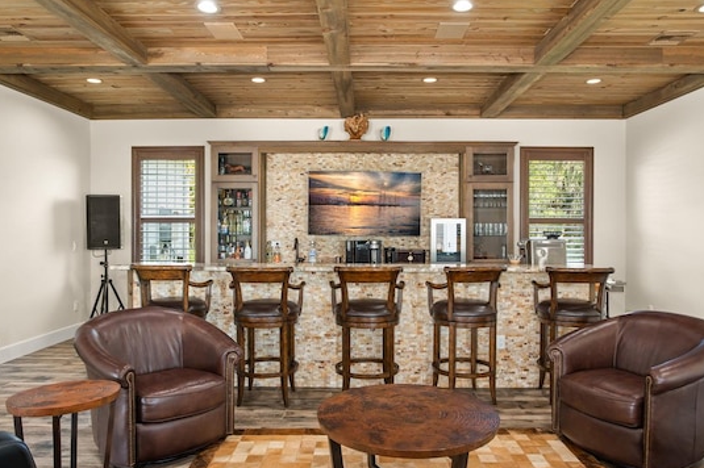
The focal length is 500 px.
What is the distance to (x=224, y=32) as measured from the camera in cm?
432

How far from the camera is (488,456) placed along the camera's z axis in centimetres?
300

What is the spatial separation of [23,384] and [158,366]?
82.4 inches

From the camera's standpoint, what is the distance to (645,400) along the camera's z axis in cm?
274

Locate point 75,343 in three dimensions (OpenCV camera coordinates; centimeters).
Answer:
(-166, 66, 306)

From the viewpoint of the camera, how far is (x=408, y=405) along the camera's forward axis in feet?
8.37

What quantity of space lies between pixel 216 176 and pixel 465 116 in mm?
3460

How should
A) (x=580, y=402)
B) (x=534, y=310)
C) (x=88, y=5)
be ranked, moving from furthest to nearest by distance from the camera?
(x=534, y=310)
(x=88, y=5)
(x=580, y=402)

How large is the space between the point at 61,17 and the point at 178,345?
2.56 m

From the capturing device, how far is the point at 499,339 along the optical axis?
441cm

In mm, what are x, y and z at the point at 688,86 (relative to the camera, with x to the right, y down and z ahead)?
(3652, -1604, 5381)

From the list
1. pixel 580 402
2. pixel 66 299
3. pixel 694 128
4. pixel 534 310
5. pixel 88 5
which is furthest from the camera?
pixel 66 299

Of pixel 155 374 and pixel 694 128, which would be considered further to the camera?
pixel 694 128

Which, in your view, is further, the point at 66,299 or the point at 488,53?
the point at 66,299

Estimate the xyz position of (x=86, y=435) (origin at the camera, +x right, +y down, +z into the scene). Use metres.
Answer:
(-1.78, 1.36, 3.42)

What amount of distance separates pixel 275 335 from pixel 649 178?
199 inches

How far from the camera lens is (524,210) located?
22.6ft

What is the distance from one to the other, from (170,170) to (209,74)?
2.07 m

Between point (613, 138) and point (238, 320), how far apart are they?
226 inches

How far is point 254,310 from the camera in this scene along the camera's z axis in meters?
3.93

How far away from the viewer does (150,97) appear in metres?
6.46

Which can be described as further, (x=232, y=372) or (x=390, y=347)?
(x=390, y=347)

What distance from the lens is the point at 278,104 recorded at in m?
6.81
